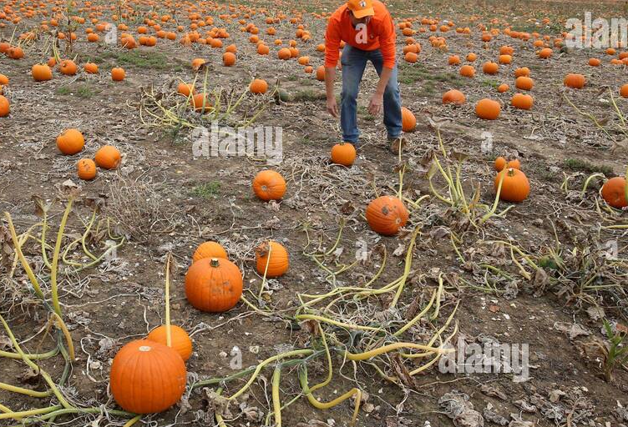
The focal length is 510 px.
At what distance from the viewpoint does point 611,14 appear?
26.0 meters

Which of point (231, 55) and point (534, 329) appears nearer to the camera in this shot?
point (534, 329)

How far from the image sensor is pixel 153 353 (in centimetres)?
268

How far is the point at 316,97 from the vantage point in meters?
8.88

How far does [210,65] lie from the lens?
10431 mm

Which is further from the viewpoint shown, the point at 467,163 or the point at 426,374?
the point at 467,163

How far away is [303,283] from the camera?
162 inches

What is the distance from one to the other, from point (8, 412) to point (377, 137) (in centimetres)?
586

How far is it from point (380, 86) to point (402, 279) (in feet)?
9.80

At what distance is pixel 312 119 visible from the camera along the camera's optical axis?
7.89 m

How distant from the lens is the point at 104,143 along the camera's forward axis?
629 cm

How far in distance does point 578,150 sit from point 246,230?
201 inches

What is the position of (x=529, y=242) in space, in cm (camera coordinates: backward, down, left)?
(-500, 24, -191)

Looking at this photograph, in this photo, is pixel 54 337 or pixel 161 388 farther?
pixel 54 337

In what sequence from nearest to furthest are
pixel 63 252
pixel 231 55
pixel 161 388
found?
1. pixel 161 388
2. pixel 63 252
3. pixel 231 55

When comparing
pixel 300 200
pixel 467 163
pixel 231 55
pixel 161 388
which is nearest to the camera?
pixel 161 388

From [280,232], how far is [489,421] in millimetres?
2310

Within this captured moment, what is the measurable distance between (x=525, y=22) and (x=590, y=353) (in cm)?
2016

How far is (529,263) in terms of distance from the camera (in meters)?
4.38

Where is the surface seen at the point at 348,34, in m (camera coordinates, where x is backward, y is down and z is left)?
(-6.02, -2.11, -0.39)

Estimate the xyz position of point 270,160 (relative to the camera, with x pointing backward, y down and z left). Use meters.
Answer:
(-6.20, -0.65, 0.55)

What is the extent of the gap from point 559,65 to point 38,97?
446 inches

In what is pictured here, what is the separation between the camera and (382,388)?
3.24m
